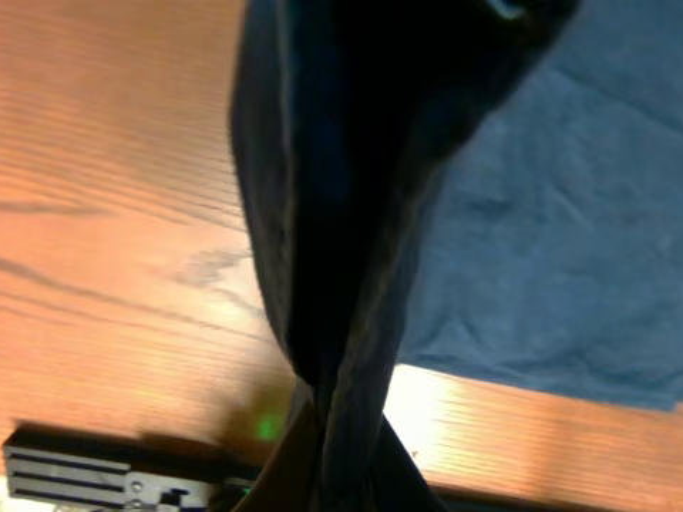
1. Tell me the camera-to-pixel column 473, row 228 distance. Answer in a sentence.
The camera is 308 mm from pixel column 473, row 228.
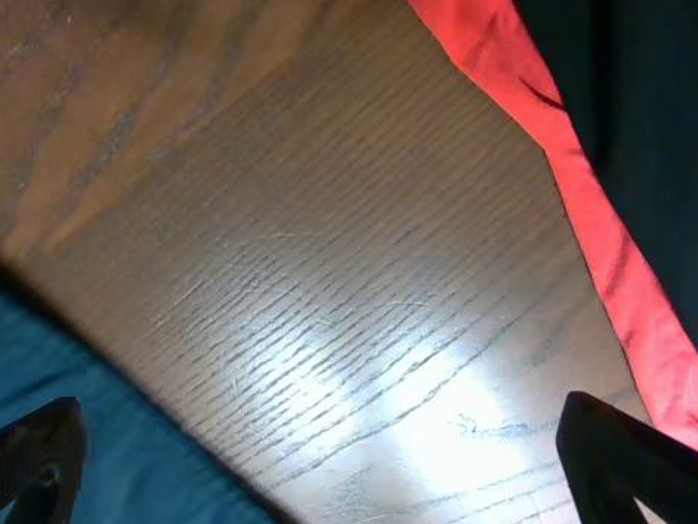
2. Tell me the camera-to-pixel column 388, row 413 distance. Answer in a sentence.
The camera is 241 mm from pixel column 388, row 413.
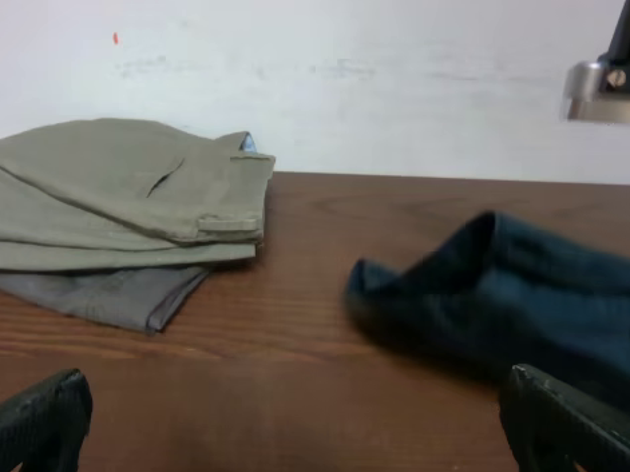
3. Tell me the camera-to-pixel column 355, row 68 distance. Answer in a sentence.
The camera is 533 mm from pixel column 355, row 68.
